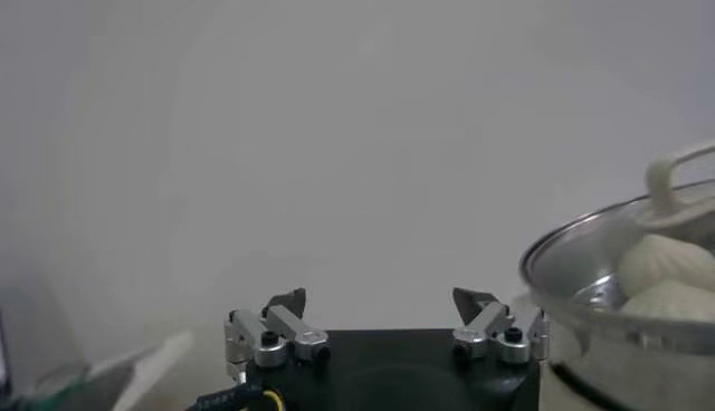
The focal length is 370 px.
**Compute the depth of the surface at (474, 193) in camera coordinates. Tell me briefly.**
The surface at (474, 193) is at a depth of 0.608 m.

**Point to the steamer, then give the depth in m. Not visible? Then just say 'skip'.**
(582, 334), 0.233 m

